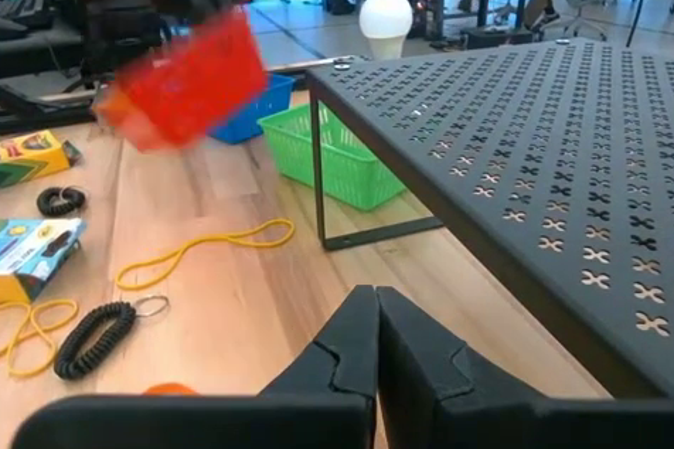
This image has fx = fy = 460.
<question>Which would use up less space in a suitcase: the black coil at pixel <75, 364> or the yellow-and-green crayon box at pixel <3, 165>?</question>
<answer>the black coil</answer>
<question>To centre the yellow-and-green crayon box at pixel <3, 165> in the photo, should the camera be panned left or right?</question>
<answer>left</answer>
<question>If I flick the black coil sideways toward whichever left-or-right border of the image is farthest, does it go right or left?</question>
<answer>right</answer>
<question>Would a positive result for the width of the yellow-and-green crayon box at pixel <3, 165> minus the width of the black coil indicate a calculation mistake?</question>
<answer>no</answer>
